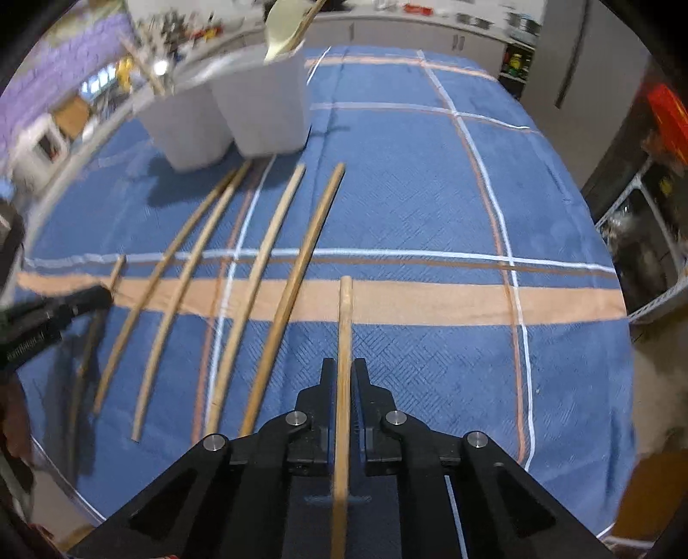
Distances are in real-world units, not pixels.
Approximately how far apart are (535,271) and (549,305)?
2.6 centimetres

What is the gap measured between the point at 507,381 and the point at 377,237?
4.68 inches

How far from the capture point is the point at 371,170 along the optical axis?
189 mm

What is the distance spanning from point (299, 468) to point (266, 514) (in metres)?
0.025

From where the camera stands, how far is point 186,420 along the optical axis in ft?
0.414

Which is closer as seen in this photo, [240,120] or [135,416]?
[135,416]

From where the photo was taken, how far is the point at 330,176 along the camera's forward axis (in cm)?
18.3

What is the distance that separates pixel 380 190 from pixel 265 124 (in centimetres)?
10.8

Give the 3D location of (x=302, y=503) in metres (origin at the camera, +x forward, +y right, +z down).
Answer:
(0.107, -0.019, 0.108)

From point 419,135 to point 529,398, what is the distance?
0.233 meters

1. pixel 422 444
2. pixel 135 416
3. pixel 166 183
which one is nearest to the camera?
pixel 422 444

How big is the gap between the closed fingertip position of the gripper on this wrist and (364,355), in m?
0.015

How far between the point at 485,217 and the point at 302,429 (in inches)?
7.03

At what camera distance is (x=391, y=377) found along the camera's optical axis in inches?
5.15

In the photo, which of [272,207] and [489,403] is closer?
[489,403]

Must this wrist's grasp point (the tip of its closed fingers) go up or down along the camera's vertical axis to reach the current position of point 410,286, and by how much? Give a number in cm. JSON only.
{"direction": "up", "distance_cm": 4.3}

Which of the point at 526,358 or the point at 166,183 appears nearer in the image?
the point at 526,358

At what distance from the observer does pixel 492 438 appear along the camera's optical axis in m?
0.111

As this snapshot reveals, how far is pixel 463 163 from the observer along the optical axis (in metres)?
0.189

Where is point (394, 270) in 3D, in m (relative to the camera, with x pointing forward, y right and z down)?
(0.154, 0.033, -0.016)

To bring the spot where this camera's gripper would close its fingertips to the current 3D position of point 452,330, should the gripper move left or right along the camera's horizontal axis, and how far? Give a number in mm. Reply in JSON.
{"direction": "right", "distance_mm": 61}

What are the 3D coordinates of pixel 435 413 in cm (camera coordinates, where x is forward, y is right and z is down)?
(12.1, 4.9, 6.0)

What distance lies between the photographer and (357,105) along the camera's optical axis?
9.31 inches

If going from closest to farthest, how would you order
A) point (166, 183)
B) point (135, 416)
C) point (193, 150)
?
point (135, 416)
point (193, 150)
point (166, 183)

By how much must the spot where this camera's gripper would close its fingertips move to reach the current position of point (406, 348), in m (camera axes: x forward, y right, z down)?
(0.006, 0.035, -0.009)

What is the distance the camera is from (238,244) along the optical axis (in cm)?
17.1

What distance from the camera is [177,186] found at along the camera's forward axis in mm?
207
